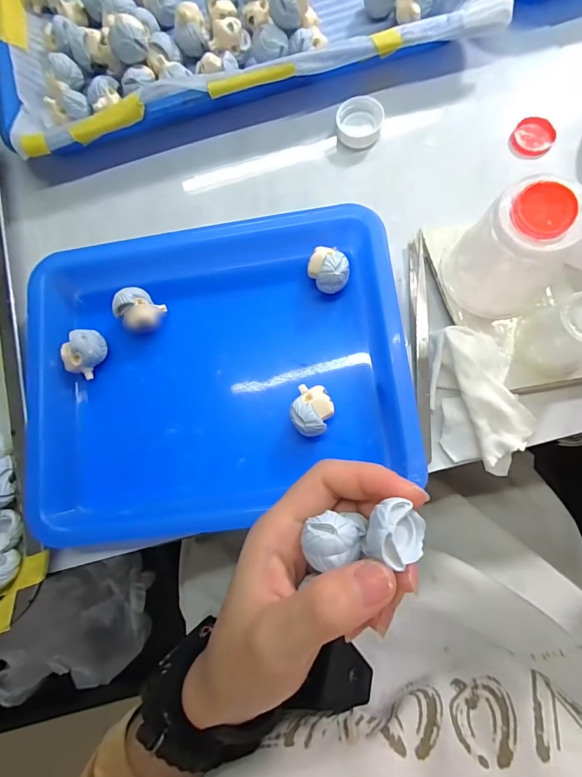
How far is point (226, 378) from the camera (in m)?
0.23
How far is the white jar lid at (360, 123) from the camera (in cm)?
27.1
